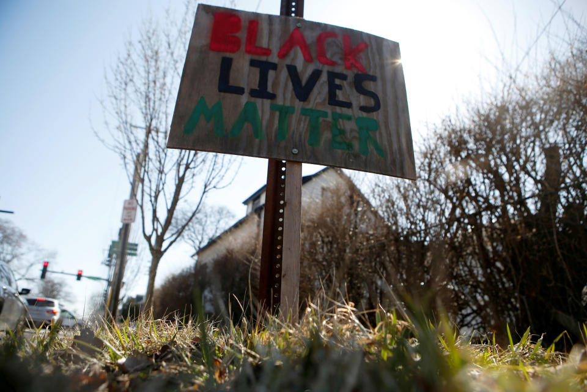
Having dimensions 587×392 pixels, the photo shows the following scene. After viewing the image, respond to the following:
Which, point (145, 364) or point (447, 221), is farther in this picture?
point (447, 221)

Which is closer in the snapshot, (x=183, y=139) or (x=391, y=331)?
(x=391, y=331)

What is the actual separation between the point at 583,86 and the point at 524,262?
2551 millimetres

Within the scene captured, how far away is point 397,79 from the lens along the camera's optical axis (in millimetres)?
2992

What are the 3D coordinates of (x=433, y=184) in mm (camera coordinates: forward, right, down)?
(6758, 2394, -204)

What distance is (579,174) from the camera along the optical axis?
5.35 metres

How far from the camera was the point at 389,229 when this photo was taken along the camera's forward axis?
738cm

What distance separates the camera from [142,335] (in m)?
2.10

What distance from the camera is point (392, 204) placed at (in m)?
7.40

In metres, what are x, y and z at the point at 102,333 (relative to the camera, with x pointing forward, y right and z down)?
(2.07, -1.00, 0.72)

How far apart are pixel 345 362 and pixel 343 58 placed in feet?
7.49

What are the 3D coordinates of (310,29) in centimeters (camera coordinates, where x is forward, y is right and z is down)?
(294, 13, -124)

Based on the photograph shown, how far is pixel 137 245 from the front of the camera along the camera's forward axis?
12.1 meters

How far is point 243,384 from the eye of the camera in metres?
1.17

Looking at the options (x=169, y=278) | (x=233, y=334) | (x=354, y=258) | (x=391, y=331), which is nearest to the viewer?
(x=391, y=331)

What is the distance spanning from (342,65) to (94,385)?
2463mm

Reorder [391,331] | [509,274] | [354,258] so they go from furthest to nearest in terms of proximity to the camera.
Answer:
[354,258] > [509,274] > [391,331]

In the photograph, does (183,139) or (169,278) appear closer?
(183,139)

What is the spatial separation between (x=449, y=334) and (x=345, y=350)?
36cm

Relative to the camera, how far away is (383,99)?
288 centimetres

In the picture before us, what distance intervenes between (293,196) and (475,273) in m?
5.02

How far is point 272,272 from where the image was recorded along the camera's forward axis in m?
2.52

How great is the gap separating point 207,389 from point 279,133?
5.41 feet
